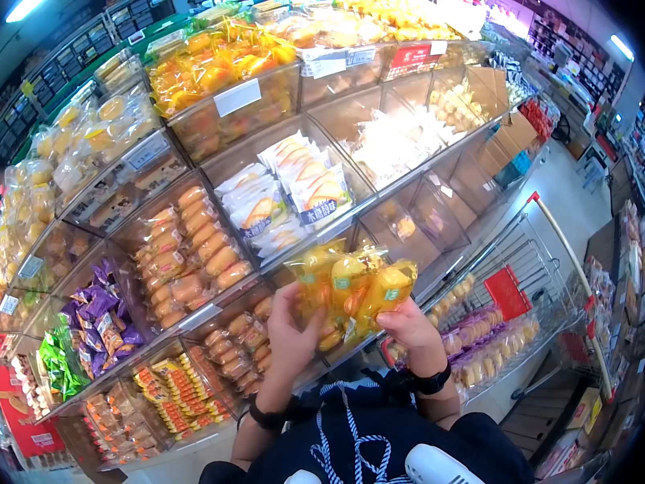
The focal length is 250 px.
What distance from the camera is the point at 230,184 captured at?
1.831ft

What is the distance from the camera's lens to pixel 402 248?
3.070ft

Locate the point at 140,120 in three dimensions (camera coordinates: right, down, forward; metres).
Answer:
(-0.327, -0.226, 0.321)

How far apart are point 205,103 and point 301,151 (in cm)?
28.1

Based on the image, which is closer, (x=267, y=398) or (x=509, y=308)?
(x=267, y=398)

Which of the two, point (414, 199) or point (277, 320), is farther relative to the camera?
point (414, 199)

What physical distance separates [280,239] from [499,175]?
3.840 feet

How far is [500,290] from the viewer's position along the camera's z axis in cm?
86.3

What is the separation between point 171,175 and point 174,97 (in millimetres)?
200

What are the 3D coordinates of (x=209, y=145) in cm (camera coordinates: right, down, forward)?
(-25.5, -22.5, 49.7)

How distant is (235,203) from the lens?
520 millimetres

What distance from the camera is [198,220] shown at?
500mm

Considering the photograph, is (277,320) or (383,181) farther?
(383,181)

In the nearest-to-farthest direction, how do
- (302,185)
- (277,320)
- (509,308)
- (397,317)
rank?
(397,317) < (277,320) < (302,185) < (509,308)

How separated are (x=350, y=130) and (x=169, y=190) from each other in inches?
23.44

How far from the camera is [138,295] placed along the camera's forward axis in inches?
18.99

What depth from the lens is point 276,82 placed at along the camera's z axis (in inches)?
17.70

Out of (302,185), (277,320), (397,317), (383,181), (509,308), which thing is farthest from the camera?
(509,308)

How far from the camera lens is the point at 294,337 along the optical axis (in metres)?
0.273

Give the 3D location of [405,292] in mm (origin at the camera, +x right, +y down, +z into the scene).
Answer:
(86, 52, 244)

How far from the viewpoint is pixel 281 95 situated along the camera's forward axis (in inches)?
19.75

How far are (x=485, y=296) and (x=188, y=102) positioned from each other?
4.219 feet

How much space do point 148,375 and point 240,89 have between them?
2.774 ft
